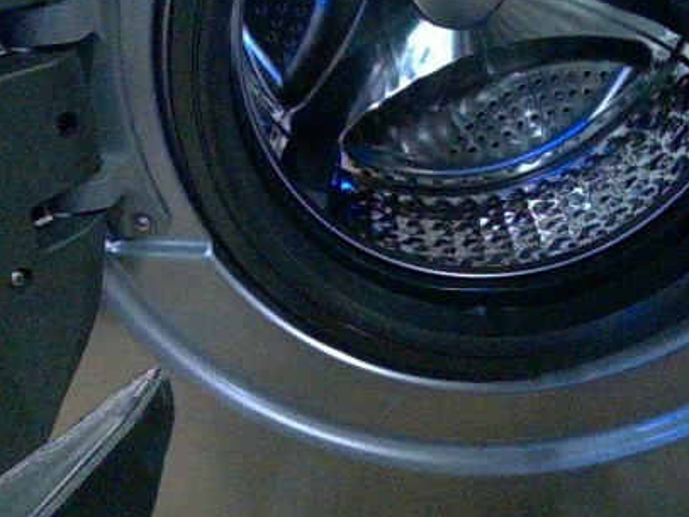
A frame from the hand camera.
Question: I need to know which is nearer the camera, point (547, 90) or point (267, 312).
Answer: Of point (547, 90) and point (267, 312), the lower depth value goes to point (267, 312).

Question: Point (44, 338) and point (275, 197): which is further from the camera?
Answer: Out of point (44, 338) and point (275, 197), the one further from the camera is point (275, 197).

Question: How far off is point (406, 29) from whoever took this picture in inches?
Answer: Looking through the camera, point (406, 29) is about 30.4 in away.

Question: In terms of distance to the camera, which is greater: point (56, 322) or point (669, 417)?
Answer: Seen from the camera, of point (56, 322) and point (669, 417) the further one is point (669, 417).

